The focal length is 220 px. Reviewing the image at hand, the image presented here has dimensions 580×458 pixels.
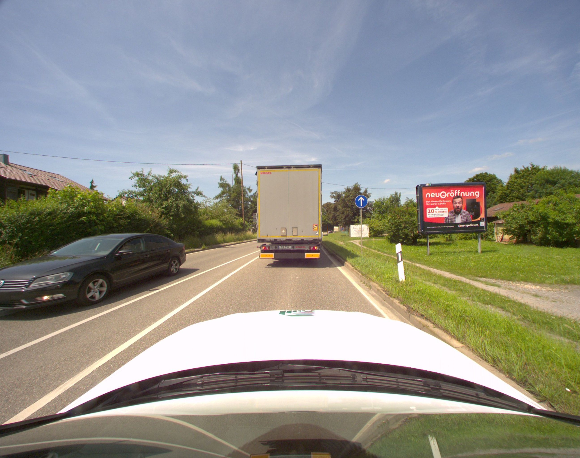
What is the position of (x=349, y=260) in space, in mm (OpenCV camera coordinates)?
(2156, 1254, 8421)

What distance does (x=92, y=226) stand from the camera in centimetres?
969

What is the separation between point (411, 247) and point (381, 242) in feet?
15.0

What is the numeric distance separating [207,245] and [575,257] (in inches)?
885

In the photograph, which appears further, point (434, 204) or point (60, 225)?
point (434, 204)

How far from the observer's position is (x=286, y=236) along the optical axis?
8.46 metres

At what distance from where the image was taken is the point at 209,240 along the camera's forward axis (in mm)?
19867

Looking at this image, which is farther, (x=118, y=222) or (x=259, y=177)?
(x=118, y=222)

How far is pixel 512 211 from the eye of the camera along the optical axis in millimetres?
15907

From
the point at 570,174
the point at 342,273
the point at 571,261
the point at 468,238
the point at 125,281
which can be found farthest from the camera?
the point at 570,174

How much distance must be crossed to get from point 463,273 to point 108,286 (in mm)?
11031

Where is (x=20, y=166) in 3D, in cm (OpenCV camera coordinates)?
(-3376, -743, 2683)

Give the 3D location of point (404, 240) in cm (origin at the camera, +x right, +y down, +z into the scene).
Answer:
(926, 106, 1812)

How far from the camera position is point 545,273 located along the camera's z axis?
25.8 ft

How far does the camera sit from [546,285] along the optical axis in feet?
22.1

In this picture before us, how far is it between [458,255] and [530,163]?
43.7 metres

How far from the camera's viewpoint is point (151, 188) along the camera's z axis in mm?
16343

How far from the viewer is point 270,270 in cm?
797

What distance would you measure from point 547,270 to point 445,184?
5.82 metres

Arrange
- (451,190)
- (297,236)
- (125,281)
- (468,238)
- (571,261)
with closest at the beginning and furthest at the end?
(125,281) < (297,236) < (571,261) < (451,190) < (468,238)

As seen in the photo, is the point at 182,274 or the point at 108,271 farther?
the point at 182,274

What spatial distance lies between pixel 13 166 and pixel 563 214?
50.6m

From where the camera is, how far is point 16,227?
7507 mm
